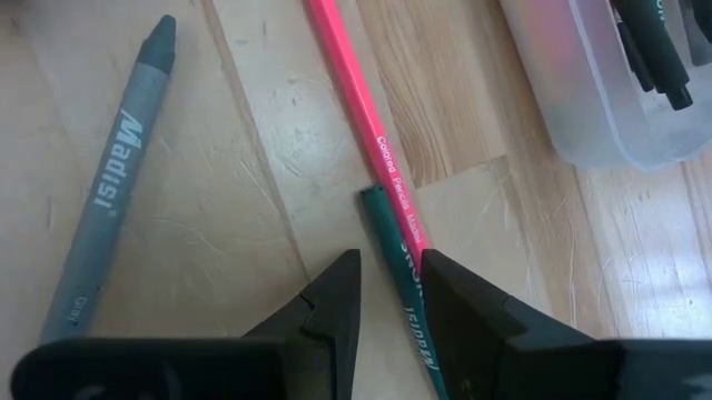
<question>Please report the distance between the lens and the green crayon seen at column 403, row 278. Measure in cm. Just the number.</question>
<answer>11.5</answer>
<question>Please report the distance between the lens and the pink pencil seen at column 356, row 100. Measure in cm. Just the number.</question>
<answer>11.2</answer>
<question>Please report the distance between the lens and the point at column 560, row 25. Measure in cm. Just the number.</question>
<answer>11.4</answer>
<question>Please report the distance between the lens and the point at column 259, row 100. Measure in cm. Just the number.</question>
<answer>10.3</answer>
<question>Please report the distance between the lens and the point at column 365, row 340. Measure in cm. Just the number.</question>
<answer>11.3</answer>
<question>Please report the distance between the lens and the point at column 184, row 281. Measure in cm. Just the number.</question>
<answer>9.4</answer>
